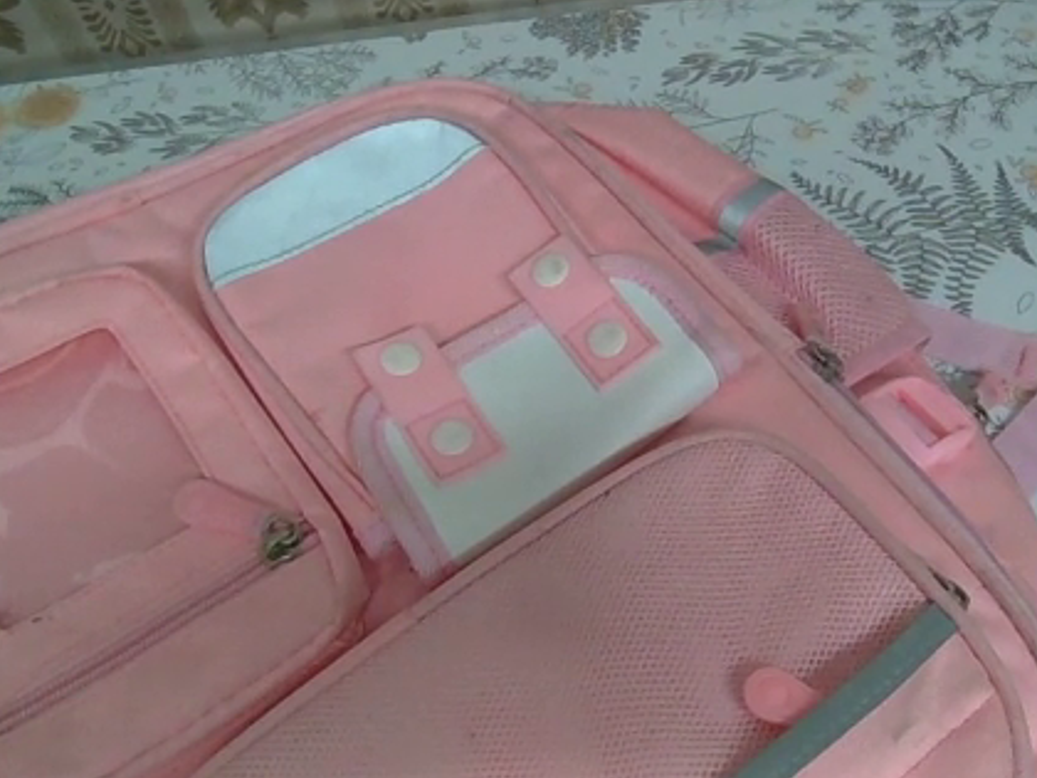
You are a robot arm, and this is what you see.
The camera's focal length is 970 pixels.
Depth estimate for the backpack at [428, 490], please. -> 289 mm
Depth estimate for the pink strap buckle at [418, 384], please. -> 306 mm
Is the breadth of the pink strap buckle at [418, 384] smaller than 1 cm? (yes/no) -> no
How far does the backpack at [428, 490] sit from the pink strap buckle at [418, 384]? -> 38 mm
